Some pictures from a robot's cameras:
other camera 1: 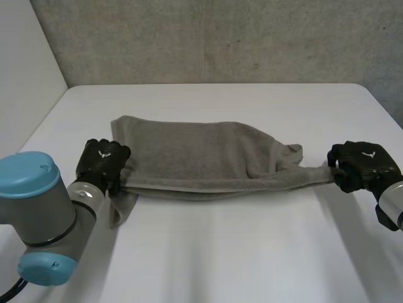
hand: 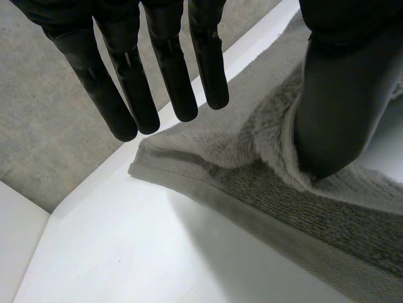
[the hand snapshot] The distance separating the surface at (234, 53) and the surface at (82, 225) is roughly 50.3 centimetres.
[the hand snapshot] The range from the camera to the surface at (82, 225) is 42.0 centimetres.
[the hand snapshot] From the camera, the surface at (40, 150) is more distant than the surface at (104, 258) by 30.8 centimetres.
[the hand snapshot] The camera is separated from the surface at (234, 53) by 60.9 centimetres.
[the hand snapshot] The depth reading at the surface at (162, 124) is 54.7 centimetres.
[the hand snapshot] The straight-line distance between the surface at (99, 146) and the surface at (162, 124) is 20.9 centimetres.
